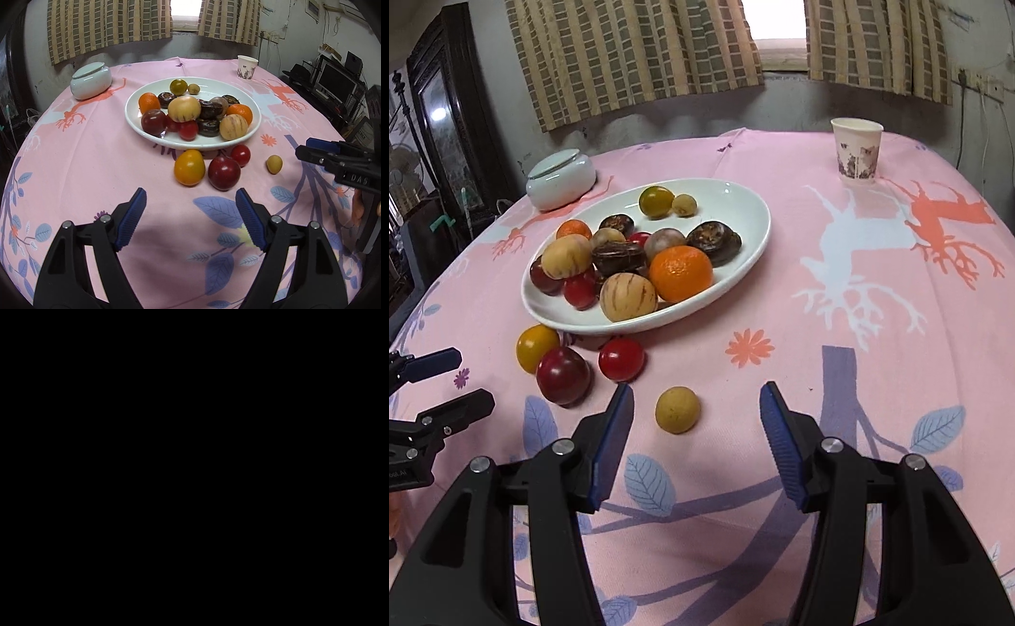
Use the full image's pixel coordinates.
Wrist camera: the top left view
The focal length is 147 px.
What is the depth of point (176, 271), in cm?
10.9
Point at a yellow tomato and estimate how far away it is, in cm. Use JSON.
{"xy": [189, 166], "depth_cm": 16.3}
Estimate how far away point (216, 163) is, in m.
0.166
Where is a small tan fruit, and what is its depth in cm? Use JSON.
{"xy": [274, 164], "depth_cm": 18.6}
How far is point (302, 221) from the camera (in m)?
0.142
